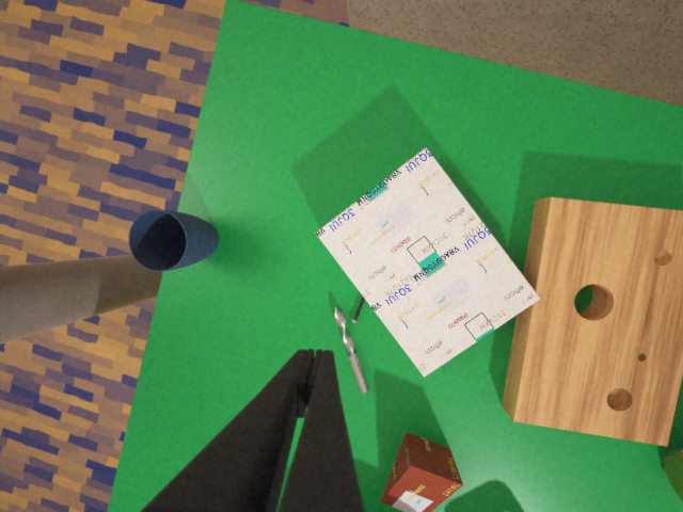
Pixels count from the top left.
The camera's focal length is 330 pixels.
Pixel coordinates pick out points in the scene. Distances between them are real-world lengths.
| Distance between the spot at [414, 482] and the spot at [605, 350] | 8.0 inches |
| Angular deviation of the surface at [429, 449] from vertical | 0 deg |
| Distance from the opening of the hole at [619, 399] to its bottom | 0.3 inches |
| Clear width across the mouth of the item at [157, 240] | 1.9 inches |
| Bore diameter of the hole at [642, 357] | 0.3 inches |
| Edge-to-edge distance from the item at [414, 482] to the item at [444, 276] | 3.0 inches |
